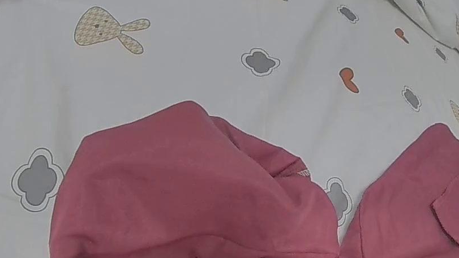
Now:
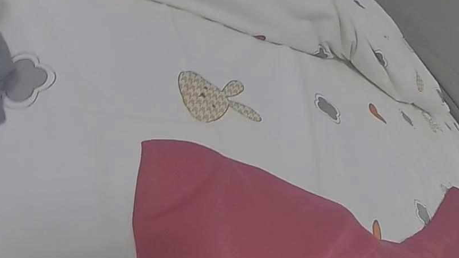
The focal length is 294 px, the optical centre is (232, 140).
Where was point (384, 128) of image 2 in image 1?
[403, 45]
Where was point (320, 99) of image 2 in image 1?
[343, 8]
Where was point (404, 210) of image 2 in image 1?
[388, 83]
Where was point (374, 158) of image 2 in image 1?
[376, 50]
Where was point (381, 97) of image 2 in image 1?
[416, 31]
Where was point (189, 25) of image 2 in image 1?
out of view
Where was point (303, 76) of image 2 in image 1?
out of view
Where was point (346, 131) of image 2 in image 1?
[357, 28]
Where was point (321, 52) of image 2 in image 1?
out of view
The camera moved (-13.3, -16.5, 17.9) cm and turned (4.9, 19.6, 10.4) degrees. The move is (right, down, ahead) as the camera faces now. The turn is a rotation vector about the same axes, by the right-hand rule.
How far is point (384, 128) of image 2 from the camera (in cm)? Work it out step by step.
Match in image 1: (403, 45)
Lens distortion: too large to triangulate
Depth ≈ 44.1 cm
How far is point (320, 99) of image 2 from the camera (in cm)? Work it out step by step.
Match in image 1: (343, 8)
Lens distortion: too large to triangulate
Depth ≈ 37.6 cm
